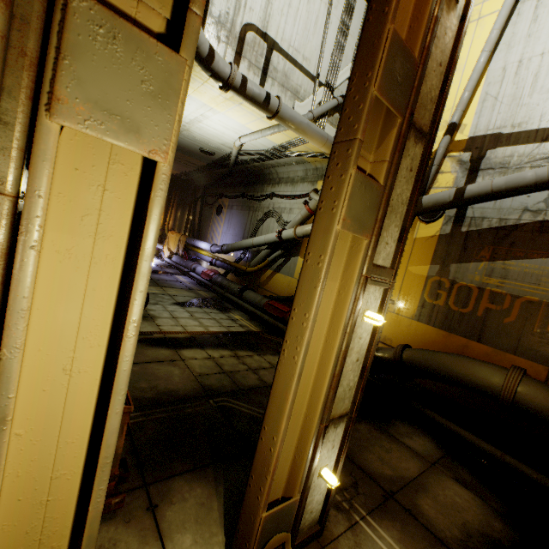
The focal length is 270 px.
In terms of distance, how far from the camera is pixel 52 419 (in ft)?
4.62

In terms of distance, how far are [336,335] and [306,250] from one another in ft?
2.72

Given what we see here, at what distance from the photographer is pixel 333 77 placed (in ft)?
29.2

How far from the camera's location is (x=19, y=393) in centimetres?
130

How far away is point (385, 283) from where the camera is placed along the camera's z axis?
2793 mm

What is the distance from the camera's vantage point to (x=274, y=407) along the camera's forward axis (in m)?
2.38

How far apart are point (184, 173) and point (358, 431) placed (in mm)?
21093

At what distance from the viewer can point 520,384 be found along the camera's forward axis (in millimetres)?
5496

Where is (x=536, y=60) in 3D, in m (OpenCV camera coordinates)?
(6.58, -5.38, 6.89)

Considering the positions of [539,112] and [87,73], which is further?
[539,112]

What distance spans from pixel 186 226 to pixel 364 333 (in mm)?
22846

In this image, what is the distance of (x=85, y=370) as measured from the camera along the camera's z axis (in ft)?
4.75

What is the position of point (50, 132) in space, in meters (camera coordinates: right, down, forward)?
(-0.85, -0.54, 1.05)

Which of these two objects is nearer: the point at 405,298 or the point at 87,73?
the point at 87,73

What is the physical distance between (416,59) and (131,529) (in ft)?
16.5

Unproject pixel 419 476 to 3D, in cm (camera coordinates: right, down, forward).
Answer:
(237, 331, 450)

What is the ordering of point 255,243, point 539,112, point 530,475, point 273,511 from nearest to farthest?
point 273,511 < point 530,475 < point 539,112 < point 255,243

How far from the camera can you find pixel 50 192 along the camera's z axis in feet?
3.82

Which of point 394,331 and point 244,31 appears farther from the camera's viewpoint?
point 394,331

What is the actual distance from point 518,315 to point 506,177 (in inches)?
126

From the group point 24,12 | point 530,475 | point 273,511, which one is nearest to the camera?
point 24,12

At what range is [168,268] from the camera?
62.0 feet

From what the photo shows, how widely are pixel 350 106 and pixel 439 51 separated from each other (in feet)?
4.22
